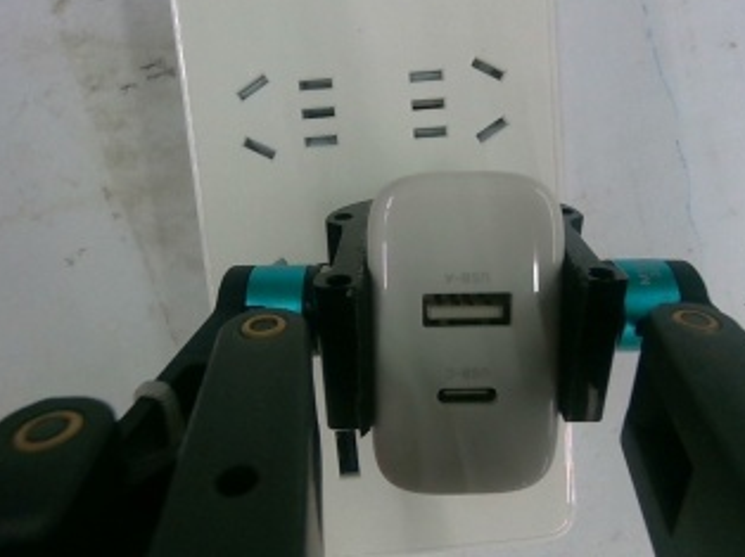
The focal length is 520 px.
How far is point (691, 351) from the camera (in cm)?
7.1
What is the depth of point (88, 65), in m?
0.138
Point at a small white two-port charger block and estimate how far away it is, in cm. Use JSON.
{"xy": [466, 247], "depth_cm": 9.1}
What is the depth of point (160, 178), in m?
0.142
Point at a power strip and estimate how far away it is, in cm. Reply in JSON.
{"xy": [361, 88], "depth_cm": 11.1}
